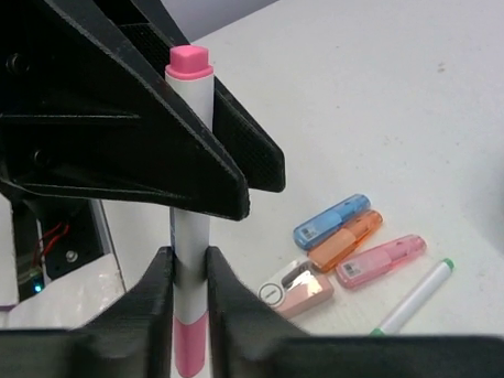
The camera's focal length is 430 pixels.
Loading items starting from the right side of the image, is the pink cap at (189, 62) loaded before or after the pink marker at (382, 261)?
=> After
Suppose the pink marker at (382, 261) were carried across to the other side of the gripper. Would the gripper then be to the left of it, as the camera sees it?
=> No
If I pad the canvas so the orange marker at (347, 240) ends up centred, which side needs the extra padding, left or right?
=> Right
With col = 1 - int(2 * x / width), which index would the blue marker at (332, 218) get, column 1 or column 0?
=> Column 0
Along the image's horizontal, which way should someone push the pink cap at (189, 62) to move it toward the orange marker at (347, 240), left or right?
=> Right
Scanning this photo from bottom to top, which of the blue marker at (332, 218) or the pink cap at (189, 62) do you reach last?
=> The pink cap
